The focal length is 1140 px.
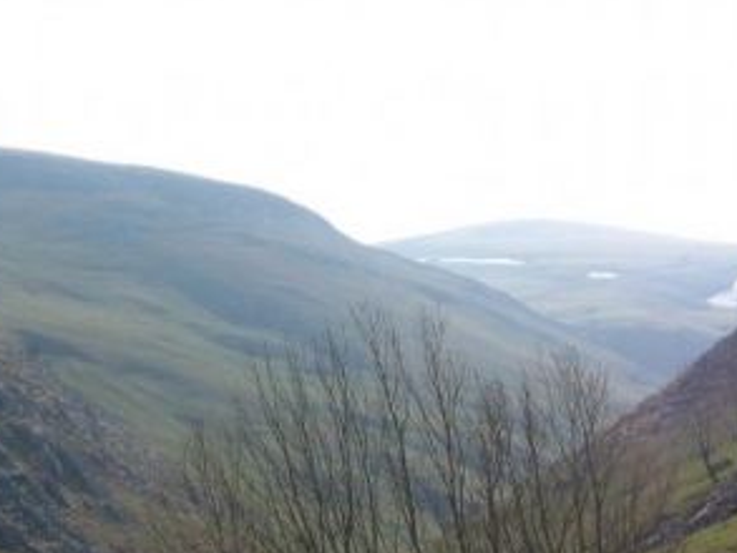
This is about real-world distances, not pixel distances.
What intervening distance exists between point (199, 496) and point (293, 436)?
6.91m

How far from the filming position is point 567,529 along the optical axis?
148 ft

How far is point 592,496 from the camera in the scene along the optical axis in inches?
1908

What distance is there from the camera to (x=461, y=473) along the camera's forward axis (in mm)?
45417

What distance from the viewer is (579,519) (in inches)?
1655

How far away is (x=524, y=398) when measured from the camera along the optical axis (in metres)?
47.7

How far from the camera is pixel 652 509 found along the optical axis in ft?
166

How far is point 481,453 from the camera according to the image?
45.6 meters

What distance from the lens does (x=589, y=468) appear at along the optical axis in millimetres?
44325

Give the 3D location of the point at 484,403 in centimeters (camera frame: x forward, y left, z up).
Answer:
(4592, -472, -523)

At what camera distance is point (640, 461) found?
1867 inches

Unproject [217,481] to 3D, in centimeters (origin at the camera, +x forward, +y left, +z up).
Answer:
(5389, 716, -984)

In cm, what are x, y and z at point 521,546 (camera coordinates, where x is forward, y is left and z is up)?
(4733, -650, -1150)
